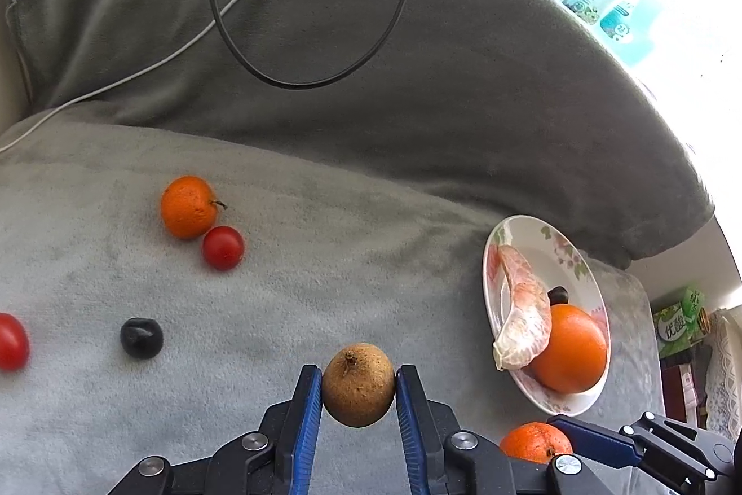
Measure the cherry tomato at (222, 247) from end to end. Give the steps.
True span ≈ 2.5 cm
Endpoints: (213, 269), (232, 228)
Span in the image = √((232 - 213)² + (269 - 228)²) = 45 px
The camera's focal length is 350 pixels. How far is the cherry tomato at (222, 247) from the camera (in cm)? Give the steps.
Distance = focal length · true span / span in the image = 350 · 2.5 / 45 = 19.4 cm
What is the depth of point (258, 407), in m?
0.174
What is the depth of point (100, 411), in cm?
13.5
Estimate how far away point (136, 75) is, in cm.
19.1
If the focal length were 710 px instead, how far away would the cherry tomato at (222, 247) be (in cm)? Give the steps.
Distance = focal length · true span / span in the image = 710 · 2.5 / 45 = 39.4 cm
